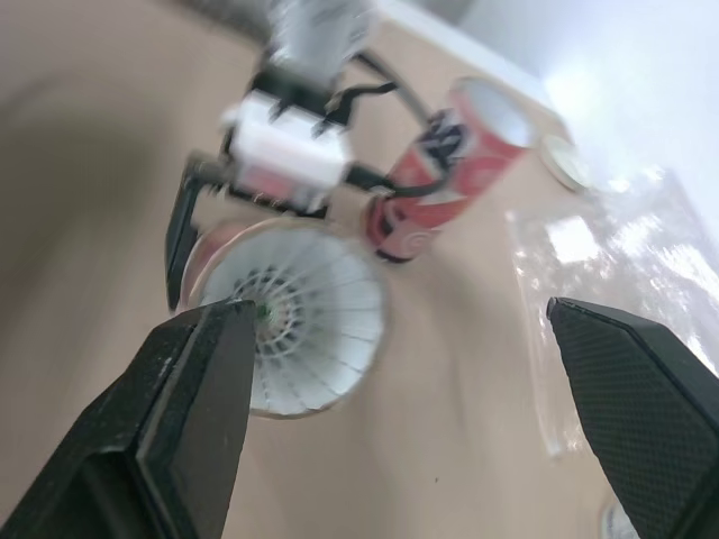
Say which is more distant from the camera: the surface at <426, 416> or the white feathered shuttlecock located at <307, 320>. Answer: The surface at <426, 416>
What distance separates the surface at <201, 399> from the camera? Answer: 6.5 centimetres
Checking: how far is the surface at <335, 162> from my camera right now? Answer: 18.9 centimetres
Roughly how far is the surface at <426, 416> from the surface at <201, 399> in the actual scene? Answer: 26.8 centimetres
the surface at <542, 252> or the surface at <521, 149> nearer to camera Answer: The surface at <521, 149>
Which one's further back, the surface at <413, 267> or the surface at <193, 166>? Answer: The surface at <413, 267>
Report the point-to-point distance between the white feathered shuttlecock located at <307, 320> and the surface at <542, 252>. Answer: 35.0 centimetres
